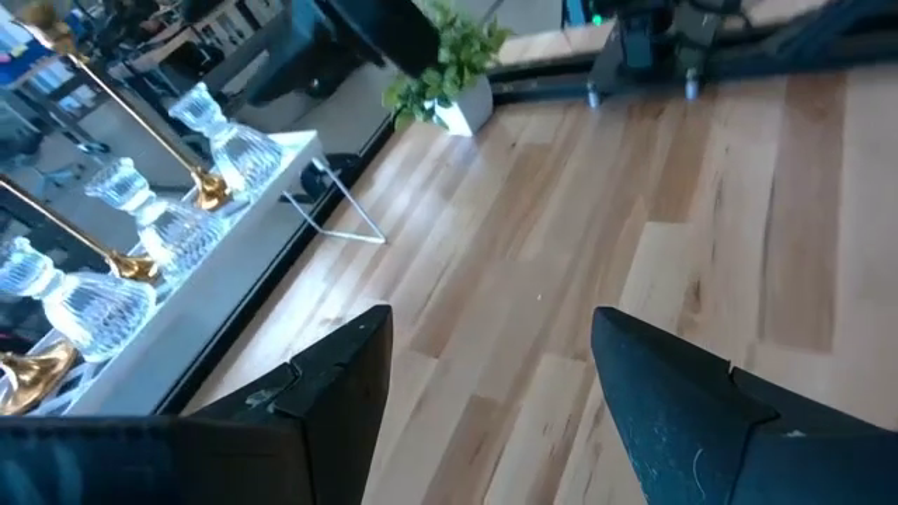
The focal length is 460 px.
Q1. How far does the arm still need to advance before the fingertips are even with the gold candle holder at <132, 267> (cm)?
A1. 26.0 cm.

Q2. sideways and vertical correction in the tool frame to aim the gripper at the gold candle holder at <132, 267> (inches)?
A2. Left: 11.2 in, then down: 3.3 in.

